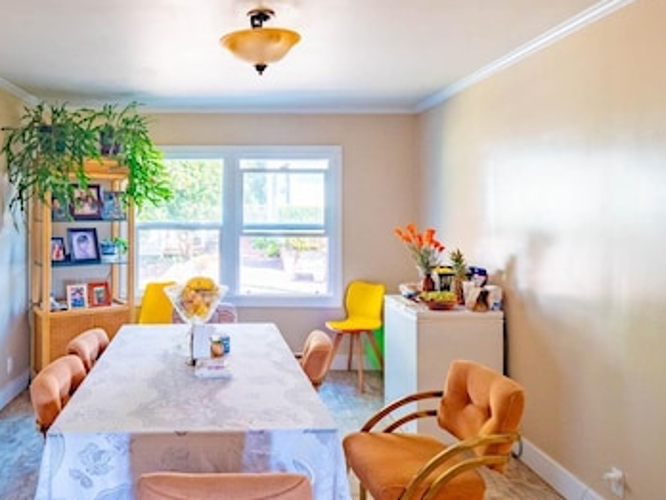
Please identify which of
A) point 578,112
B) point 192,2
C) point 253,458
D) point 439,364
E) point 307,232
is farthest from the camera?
point 307,232

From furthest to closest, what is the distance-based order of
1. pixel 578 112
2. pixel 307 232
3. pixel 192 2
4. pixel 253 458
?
pixel 307 232, pixel 578 112, pixel 192 2, pixel 253 458

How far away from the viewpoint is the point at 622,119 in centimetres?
284

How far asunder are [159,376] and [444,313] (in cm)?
201

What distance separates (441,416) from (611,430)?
2.61 ft

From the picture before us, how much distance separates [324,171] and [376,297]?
127 cm

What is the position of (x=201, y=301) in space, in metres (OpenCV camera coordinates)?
(-0.60, 0.23, 2.59)

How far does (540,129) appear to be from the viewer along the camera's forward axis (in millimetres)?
3540

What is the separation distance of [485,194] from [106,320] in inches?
121

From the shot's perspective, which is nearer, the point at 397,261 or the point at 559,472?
the point at 559,472

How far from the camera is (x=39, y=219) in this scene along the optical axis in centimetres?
453

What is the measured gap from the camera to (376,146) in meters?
5.58

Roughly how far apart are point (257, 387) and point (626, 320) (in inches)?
66.4

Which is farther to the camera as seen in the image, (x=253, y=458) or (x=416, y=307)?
(x=416, y=307)

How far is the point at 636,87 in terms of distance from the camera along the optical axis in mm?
2754

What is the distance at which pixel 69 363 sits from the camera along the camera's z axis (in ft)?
8.15

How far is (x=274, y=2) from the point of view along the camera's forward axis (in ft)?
8.64

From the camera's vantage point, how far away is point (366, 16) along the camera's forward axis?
2.90 metres

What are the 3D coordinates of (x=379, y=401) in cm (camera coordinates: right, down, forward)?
(33, 118, 476)

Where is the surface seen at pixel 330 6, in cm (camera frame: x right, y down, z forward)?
(-3, -115, 273)

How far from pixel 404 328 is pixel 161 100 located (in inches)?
108

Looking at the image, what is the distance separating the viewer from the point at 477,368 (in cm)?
271

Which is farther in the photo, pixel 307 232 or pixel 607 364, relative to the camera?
pixel 307 232
